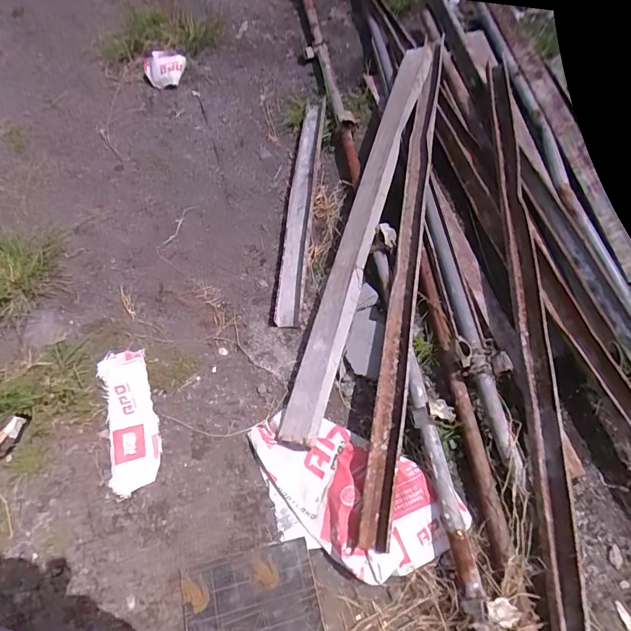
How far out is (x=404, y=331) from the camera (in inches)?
51.77

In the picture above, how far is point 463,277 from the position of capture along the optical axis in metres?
1.432

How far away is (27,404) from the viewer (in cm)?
126.8

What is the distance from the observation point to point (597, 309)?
135.8 cm

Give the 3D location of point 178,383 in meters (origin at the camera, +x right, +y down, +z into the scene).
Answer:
(-0.410, 0.205, 1.315)

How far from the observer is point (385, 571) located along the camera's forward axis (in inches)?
40.57

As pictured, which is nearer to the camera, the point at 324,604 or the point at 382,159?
the point at 324,604

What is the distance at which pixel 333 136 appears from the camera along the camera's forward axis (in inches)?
69.84

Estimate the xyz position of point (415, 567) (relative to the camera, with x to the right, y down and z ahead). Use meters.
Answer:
(0.248, 0.625, 1.086)

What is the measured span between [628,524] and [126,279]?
1619 mm

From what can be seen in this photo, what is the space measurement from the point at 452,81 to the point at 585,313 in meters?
1.057

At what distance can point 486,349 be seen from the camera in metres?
1.254

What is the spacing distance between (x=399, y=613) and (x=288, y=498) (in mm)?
371

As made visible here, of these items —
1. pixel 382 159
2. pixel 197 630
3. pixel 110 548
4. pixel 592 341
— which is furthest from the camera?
pixel 382 159

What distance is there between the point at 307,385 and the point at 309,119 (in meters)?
1.119

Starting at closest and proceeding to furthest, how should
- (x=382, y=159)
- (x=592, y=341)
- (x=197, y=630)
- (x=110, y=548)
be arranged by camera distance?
1. (x=197, y=630)
2. (x=110, y=548)
3. (x=592, y=341)
4. (x=382, y=159)

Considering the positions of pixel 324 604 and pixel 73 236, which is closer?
pixel 324 604

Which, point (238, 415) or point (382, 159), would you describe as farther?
point (382, 159)

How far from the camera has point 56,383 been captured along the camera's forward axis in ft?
4.265

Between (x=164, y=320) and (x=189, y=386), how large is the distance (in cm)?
24.9

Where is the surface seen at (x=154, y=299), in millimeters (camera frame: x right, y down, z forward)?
(-532, -54, 1450)

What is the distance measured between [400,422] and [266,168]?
1.097 metres

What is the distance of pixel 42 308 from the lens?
144.0cm
